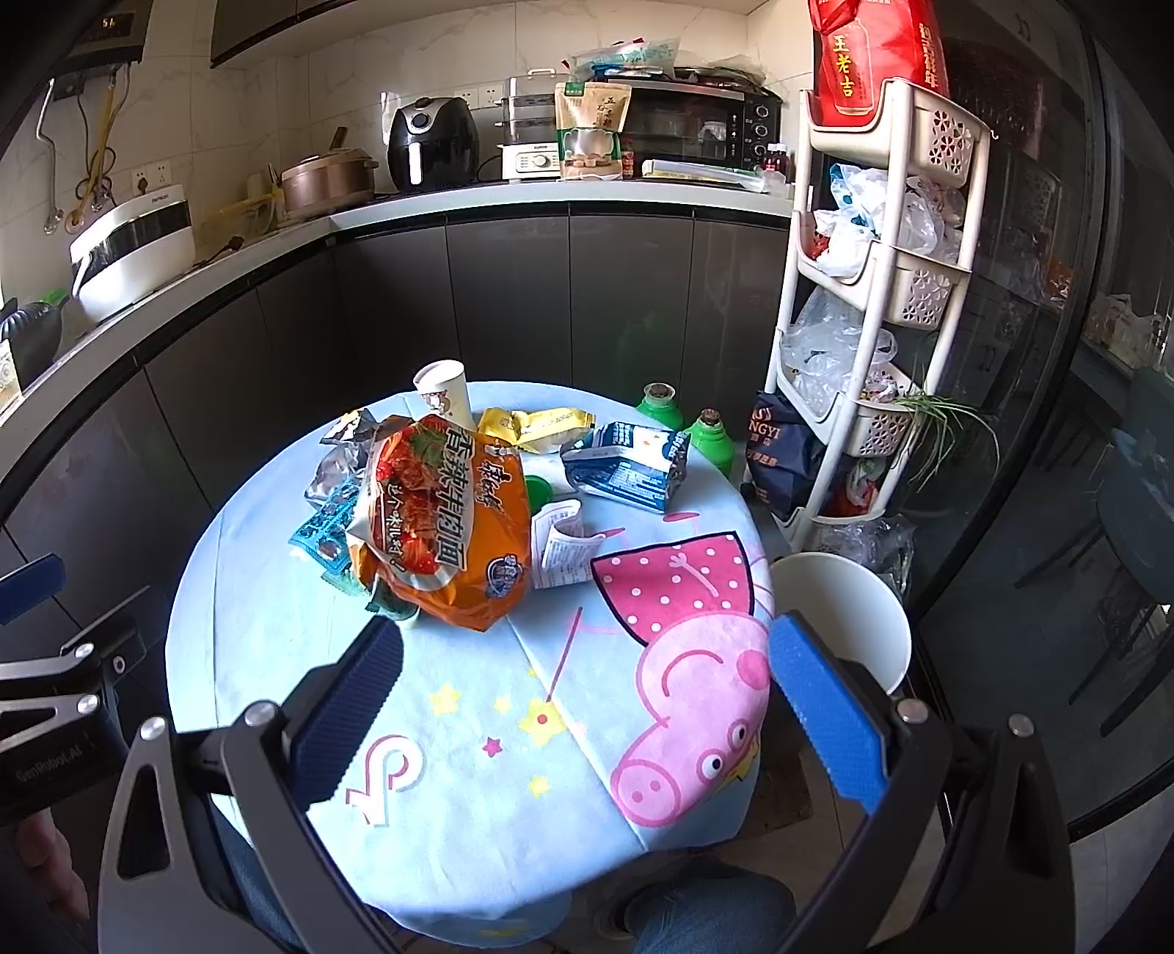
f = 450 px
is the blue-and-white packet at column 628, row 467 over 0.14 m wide No.
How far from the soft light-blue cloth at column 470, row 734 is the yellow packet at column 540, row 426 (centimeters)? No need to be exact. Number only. 30
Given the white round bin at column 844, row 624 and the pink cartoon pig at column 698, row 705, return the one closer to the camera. pink cartoon pig
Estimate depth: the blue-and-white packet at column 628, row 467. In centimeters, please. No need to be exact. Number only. 39
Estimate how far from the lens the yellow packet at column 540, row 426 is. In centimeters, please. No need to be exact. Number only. 45
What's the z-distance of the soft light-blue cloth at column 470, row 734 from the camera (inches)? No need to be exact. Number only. 10
